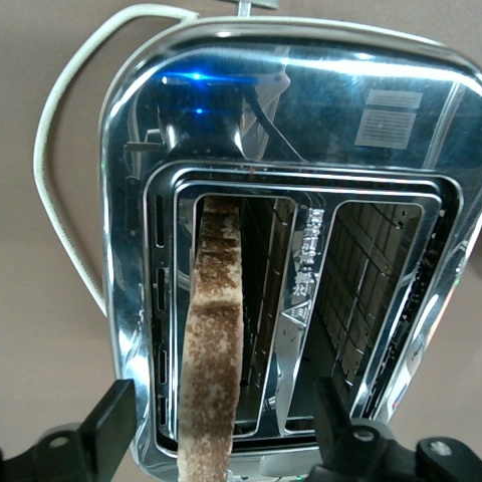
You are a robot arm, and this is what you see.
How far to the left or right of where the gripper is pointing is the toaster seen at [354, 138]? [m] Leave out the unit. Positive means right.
0.05
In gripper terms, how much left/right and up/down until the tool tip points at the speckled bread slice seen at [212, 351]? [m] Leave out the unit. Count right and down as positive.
[0.00, -0.03]
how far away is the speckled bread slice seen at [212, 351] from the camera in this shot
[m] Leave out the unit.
0.13
